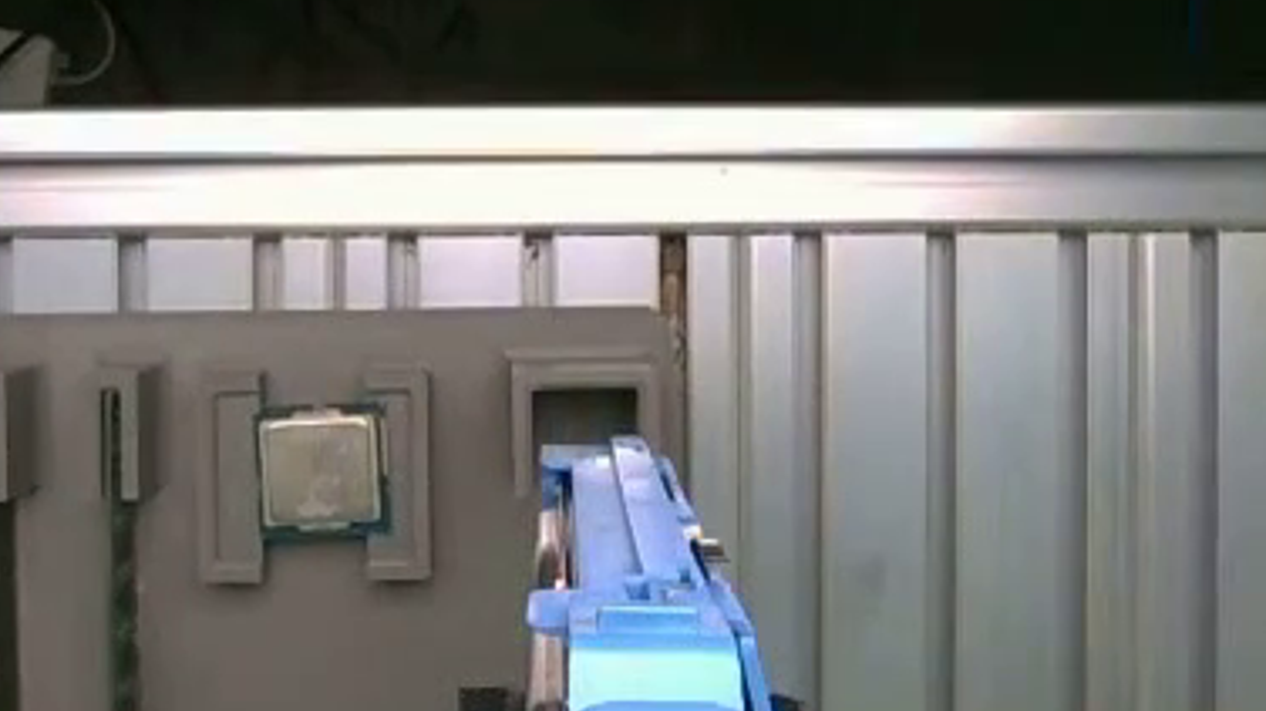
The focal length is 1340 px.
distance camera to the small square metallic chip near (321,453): 37 cm
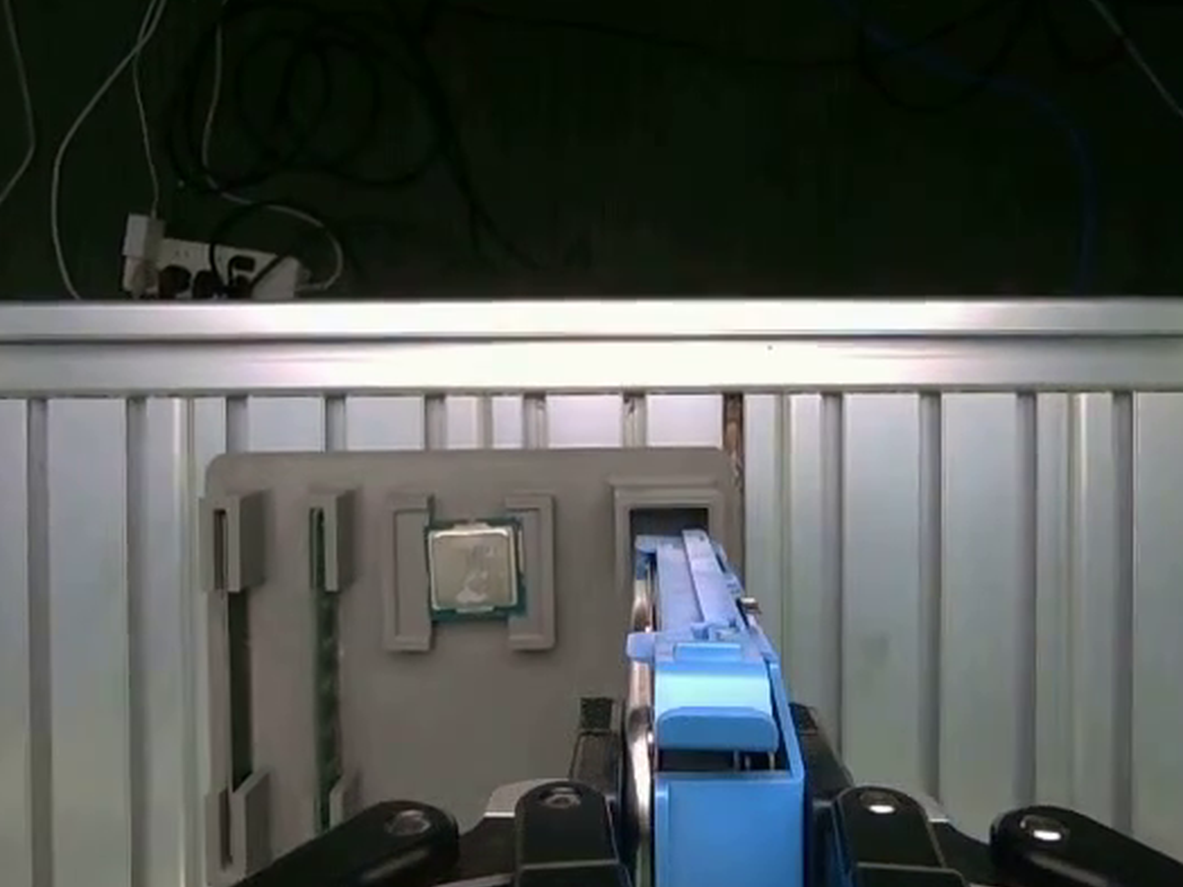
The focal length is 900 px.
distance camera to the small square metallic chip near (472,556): 34 cm
